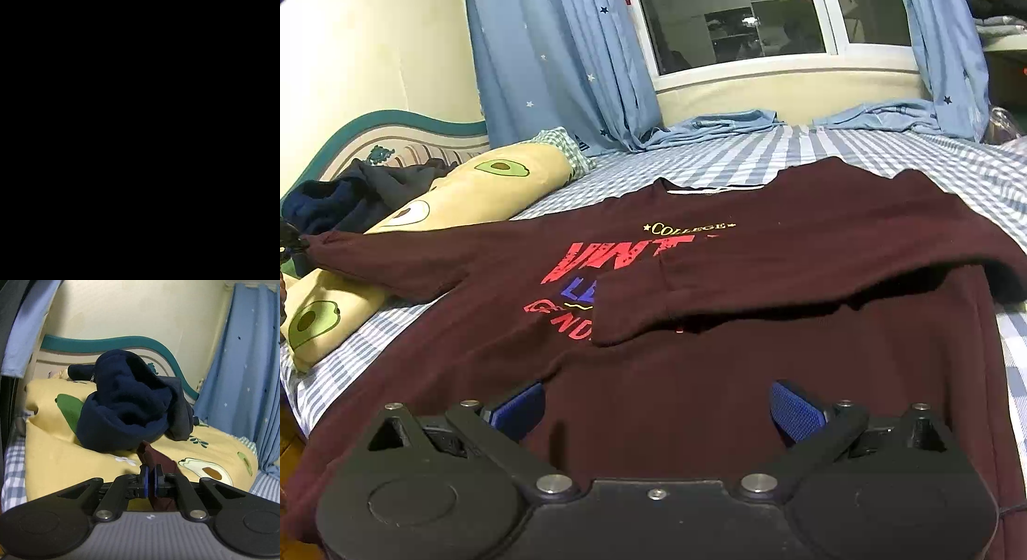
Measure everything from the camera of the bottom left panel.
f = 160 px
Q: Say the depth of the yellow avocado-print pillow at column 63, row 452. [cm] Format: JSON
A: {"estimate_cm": 24.4}
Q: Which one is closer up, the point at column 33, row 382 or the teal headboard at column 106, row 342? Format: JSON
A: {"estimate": "point at column 33, row 382"}
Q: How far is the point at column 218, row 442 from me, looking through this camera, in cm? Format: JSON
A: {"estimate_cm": 53.2}
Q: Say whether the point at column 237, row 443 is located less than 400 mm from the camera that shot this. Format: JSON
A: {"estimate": false}
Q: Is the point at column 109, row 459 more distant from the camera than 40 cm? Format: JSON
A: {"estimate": false}
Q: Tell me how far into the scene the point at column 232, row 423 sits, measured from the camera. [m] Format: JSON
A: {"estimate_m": 1.228}
